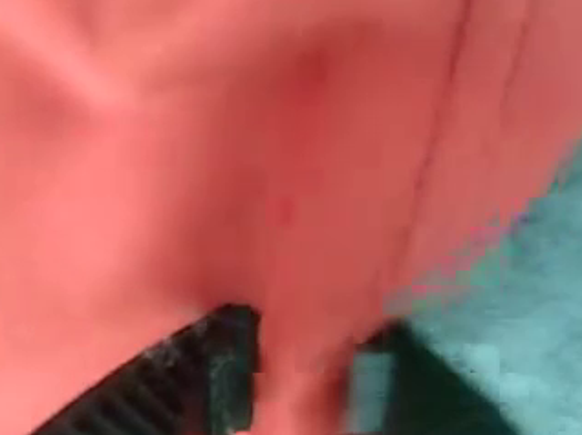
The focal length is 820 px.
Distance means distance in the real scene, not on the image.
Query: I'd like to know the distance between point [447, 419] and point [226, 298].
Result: 4 centimetres
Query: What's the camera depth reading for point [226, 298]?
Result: 13 centimetres
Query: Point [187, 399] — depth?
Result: 11 centimetres
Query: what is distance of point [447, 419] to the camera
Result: 10 centimetres
